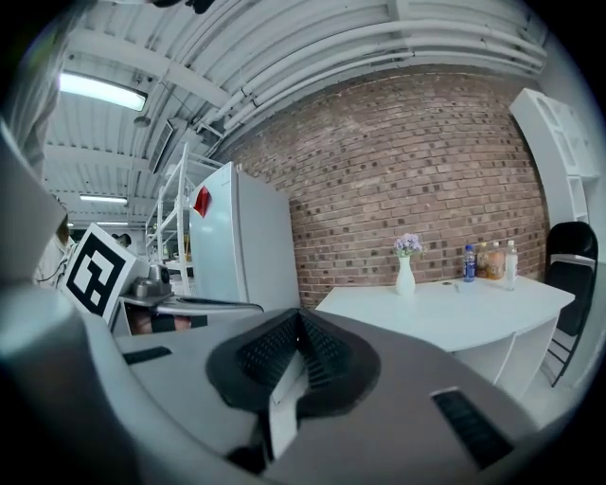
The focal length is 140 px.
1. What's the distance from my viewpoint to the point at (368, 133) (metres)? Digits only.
0.853
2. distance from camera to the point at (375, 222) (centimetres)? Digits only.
86.8
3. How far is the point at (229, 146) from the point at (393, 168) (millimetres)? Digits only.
1970
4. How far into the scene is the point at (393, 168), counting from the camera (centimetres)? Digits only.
79.7
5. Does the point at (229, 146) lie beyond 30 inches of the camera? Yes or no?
Yes
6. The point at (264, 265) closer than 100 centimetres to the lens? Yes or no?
Yes
